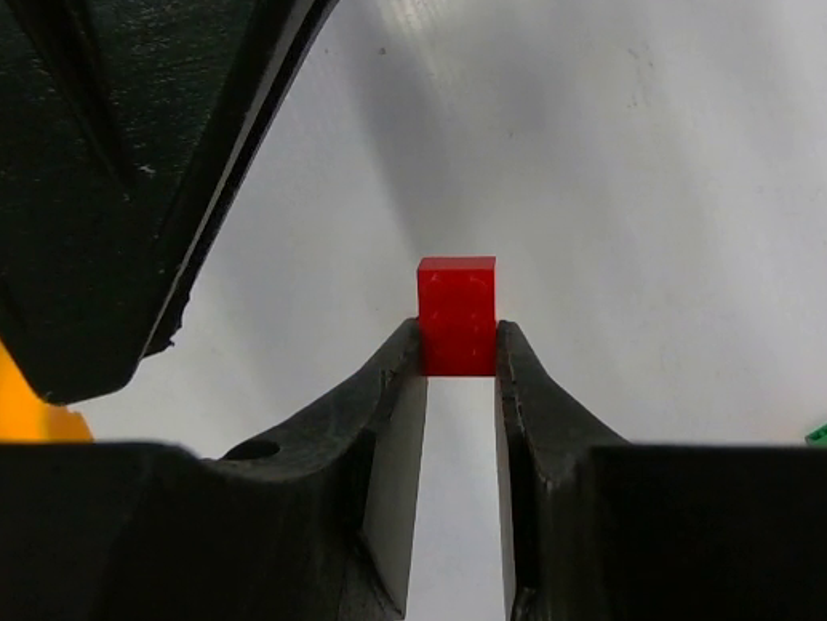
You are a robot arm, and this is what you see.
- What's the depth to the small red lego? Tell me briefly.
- Seen from the camera, the small red lego lies at a depth of 5.1 inches.
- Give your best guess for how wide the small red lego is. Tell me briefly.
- The span of the small red lego from edge to edge is 0.6 inches.
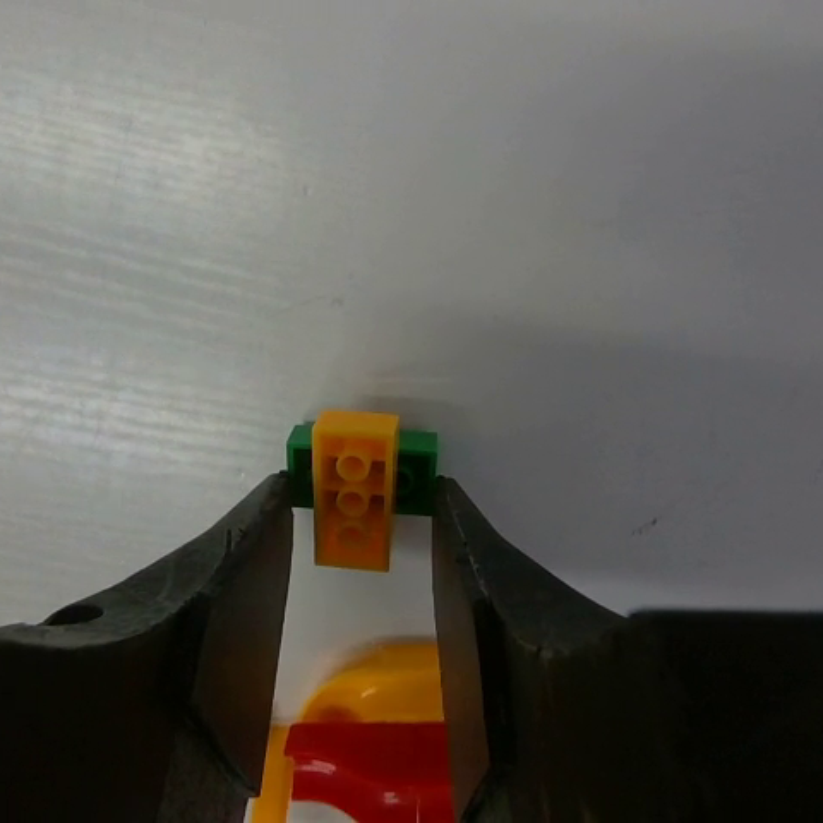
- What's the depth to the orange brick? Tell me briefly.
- Seen from the camera, the orange brick lies at a depth of 5.3 inches.
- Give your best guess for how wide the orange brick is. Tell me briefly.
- The span of the orange brick from edge to edge is 0.6 inches.
